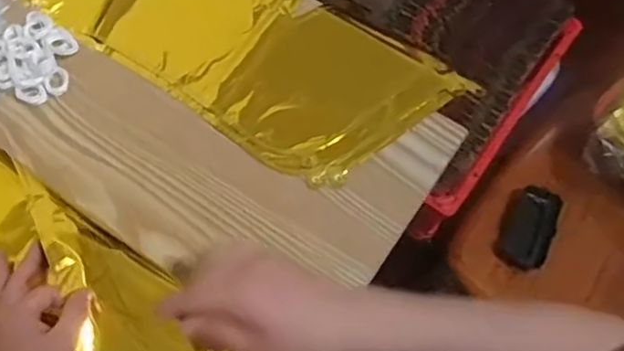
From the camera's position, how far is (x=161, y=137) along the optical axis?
1.785ft

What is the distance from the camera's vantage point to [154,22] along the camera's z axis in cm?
58.2

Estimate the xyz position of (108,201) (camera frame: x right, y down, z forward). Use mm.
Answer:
(-175, 22, 514)

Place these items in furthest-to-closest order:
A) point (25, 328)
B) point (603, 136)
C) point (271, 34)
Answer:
point (603, 136) → point (271, 34) → point (25, 328)

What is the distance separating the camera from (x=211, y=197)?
52.7 cm

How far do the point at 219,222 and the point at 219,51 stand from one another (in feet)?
0.550

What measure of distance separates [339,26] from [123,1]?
213 mm

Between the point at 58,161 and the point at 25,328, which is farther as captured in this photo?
the point at 58,161

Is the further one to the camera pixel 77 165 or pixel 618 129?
pixel 618 129

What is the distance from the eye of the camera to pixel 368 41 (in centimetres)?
59.7

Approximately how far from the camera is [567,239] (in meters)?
0.895

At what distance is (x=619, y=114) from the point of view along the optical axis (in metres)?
0.898

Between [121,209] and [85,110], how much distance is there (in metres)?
0.106

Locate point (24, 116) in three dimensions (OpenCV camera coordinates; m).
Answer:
(-0.265, -0.054, 0.537)

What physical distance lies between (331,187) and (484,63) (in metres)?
0.440

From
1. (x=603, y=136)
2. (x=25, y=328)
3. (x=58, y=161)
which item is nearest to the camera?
(x=25, y=328)

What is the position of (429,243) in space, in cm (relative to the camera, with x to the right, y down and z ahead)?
(16.5, 9.7, 93.6)

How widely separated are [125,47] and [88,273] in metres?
0.227

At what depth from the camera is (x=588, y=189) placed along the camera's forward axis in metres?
0.940

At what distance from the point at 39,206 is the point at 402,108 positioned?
324mm

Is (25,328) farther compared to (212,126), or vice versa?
(212,126)

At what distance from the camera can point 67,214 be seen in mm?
479

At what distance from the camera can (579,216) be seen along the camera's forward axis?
90.3 centimetres
